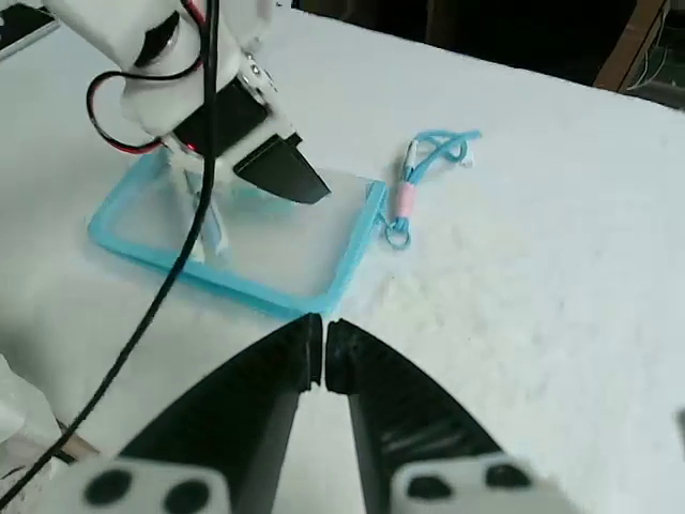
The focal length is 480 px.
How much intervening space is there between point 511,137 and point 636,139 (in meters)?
0.108

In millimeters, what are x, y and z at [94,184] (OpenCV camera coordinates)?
(-212, -60, 398)

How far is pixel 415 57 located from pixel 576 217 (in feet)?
0.750

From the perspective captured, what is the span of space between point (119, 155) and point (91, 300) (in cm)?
13.9

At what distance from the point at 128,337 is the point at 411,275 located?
20.0cm

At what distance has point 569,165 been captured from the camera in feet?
1.332

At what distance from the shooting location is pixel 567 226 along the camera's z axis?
14.69 inches

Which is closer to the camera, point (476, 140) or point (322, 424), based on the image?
point (322, 424)

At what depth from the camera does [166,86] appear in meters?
0.242

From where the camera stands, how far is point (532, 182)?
396mm

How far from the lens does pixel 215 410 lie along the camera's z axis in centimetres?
9.7

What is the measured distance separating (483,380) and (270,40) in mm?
395

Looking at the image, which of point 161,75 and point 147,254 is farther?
point 147,254

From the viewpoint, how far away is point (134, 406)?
30.5cm

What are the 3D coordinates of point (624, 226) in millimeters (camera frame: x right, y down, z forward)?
(209, -24, 373)

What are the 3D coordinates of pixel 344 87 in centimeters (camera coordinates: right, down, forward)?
(-0.8, -16.2, 46.0)

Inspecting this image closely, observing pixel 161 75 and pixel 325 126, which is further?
pixel 325 126

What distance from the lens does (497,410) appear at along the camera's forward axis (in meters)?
0.301

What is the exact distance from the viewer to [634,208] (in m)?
0.382

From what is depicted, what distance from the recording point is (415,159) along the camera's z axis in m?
0.410

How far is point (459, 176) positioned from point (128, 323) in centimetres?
27.6
